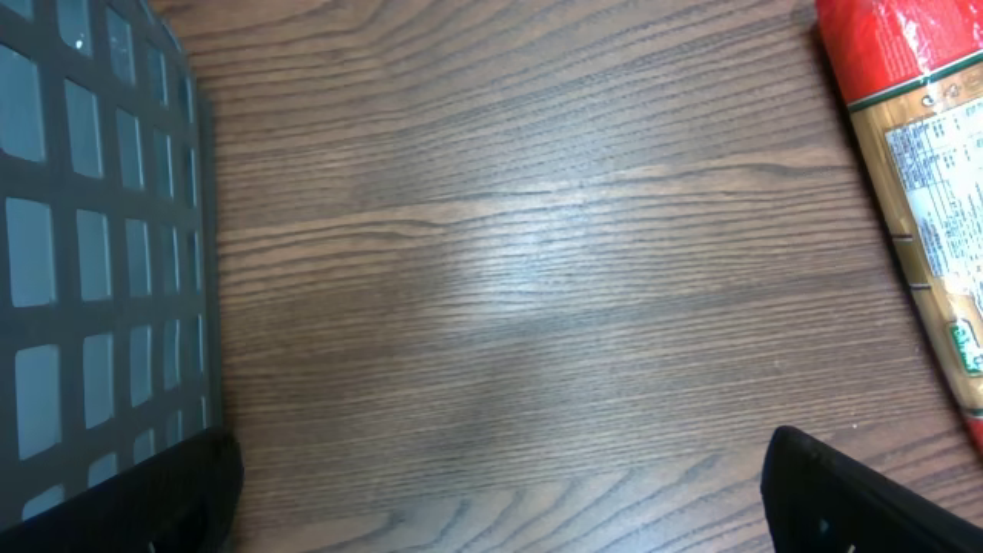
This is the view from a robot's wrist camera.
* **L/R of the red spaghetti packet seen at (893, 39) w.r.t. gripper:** right
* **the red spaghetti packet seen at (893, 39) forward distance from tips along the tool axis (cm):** 20
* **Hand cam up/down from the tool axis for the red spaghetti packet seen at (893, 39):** up
